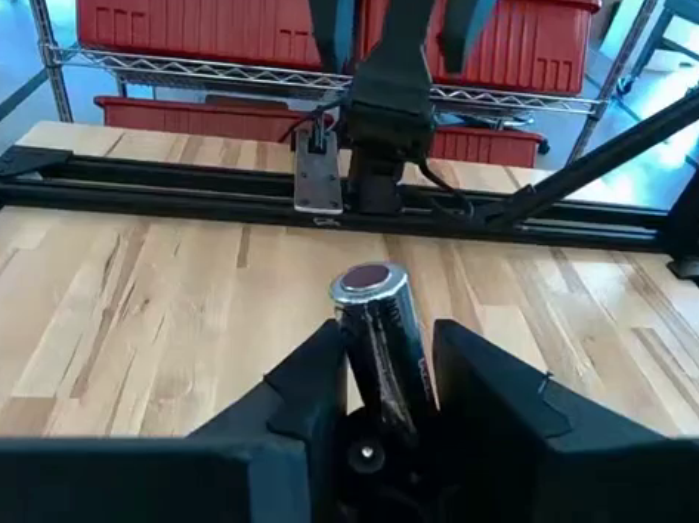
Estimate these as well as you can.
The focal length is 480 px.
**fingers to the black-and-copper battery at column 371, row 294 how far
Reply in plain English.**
The straight-line distance between the gripper tips and the black-and-copper battery is 1.1 in.

